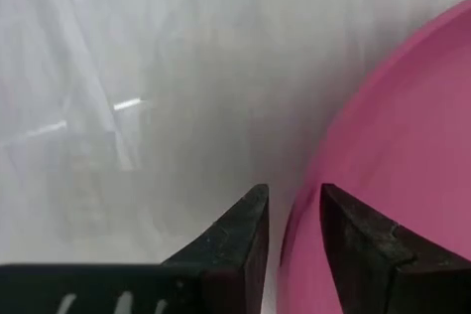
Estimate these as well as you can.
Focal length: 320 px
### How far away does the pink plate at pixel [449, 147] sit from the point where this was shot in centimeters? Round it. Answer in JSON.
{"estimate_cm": 13}

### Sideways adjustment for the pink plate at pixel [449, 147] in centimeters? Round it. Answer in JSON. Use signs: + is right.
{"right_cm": 6}

